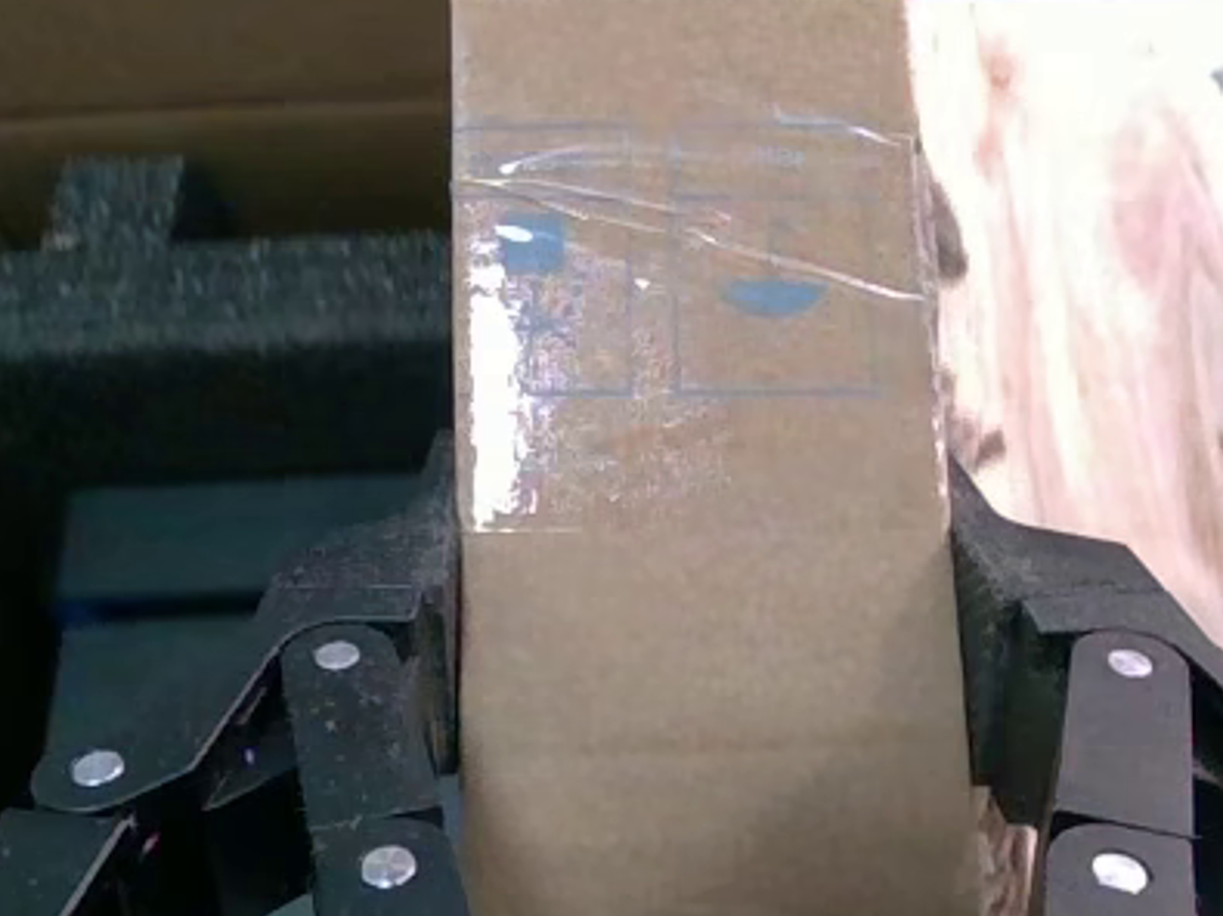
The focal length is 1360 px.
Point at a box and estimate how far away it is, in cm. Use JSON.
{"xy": [719, 864], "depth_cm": 13.8}
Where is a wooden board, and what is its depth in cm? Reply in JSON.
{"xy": [1168, 431], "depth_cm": 104.9}
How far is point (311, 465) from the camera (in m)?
0.46
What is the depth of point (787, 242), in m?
0.15
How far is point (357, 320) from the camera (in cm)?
40.7
